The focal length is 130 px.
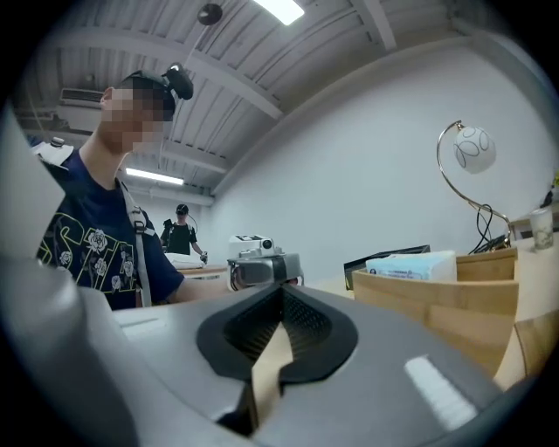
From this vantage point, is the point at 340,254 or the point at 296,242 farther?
the point at 296,242

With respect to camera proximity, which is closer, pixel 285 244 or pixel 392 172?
pixel 392 172

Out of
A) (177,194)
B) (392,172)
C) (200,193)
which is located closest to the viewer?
(392,172)

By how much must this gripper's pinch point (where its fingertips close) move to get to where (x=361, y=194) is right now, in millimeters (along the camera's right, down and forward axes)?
(677, -295, 881)

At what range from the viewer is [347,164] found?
3.544 feet

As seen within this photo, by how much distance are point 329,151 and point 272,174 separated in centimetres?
83.2

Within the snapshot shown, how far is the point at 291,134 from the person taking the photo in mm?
1591

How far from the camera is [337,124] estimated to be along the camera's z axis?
1.148m

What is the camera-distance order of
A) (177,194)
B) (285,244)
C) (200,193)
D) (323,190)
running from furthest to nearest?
(200,193) → (177,194) → (285,244) → (323,190)

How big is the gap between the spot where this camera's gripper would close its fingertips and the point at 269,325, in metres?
0.033

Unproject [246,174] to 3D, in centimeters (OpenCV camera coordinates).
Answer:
(-60.1, -87.2, 222.3)

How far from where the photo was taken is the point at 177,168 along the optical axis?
255.3 centimetres

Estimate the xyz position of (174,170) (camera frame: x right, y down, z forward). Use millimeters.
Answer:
(-2587, -1281, 2573)

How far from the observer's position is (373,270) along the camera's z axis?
0.203 m

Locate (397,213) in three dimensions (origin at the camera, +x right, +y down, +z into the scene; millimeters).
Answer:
(867, -73, 787)

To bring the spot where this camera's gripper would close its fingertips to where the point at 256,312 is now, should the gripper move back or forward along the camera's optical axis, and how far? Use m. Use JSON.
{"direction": "back", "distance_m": 0.032}

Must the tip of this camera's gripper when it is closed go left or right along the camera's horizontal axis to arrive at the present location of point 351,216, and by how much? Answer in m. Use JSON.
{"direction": "right", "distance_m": 0.604}

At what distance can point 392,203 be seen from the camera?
0.816m

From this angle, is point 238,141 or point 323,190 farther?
point 238,141

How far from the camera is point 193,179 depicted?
304.9 cm

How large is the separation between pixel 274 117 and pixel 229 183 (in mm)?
1612

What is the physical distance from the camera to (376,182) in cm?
90.7

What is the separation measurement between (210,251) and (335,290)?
132.36 inches

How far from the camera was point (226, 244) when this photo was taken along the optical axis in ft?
8.106

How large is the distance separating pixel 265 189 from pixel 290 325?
1827mm

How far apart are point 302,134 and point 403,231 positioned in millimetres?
1497

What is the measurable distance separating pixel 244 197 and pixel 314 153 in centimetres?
133.7
